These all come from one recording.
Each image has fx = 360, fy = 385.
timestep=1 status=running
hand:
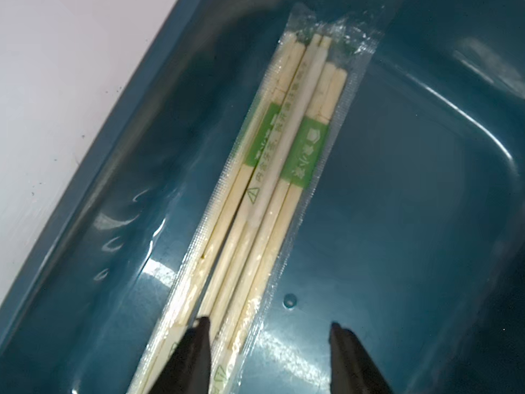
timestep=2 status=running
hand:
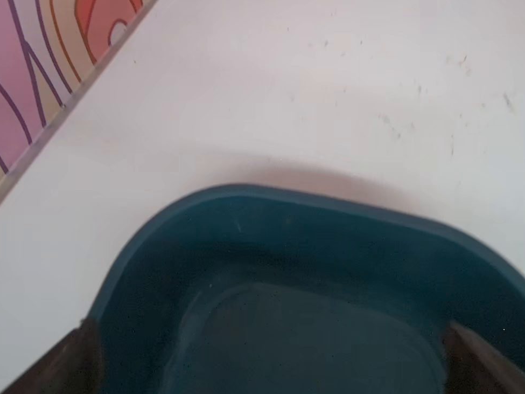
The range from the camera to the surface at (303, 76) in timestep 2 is 0.267 meters.
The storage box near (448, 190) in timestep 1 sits 0.155 meters from the camera.
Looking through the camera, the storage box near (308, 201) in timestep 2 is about 0.156 meters away.
